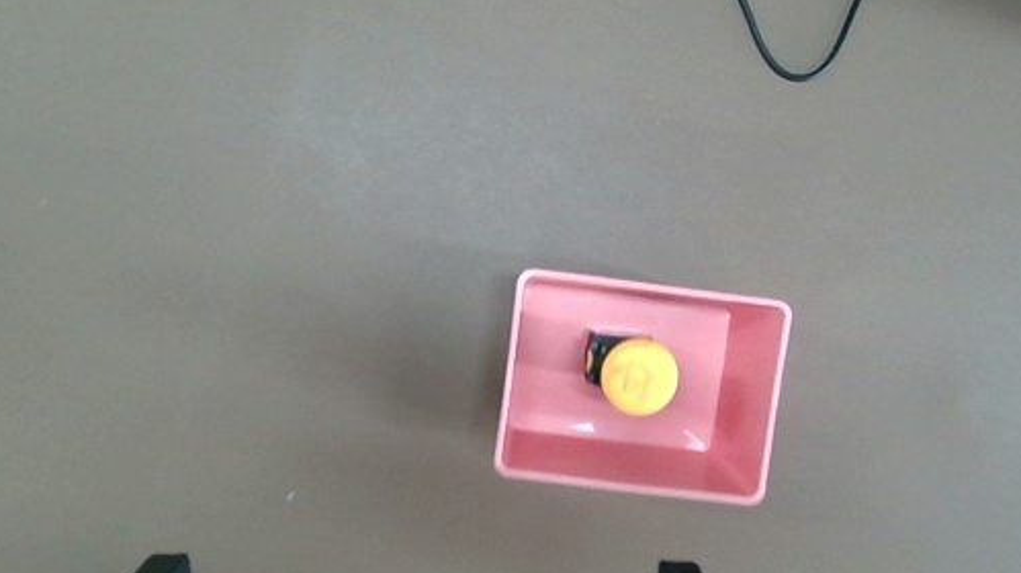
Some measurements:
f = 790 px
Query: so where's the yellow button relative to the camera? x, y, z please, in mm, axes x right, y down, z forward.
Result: (78, 39, 396)
